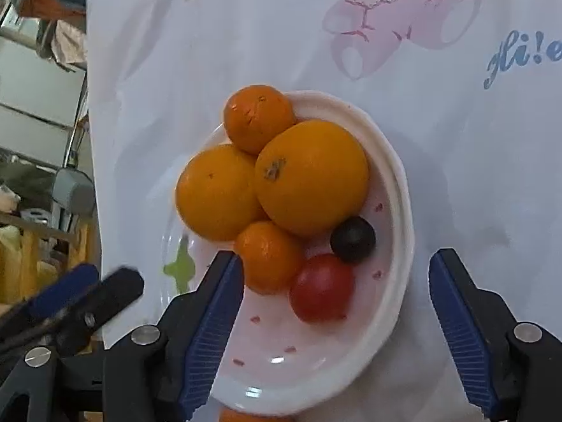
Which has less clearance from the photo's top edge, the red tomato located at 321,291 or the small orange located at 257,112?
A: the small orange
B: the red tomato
A
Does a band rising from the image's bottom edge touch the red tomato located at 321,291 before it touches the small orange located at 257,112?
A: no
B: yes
B
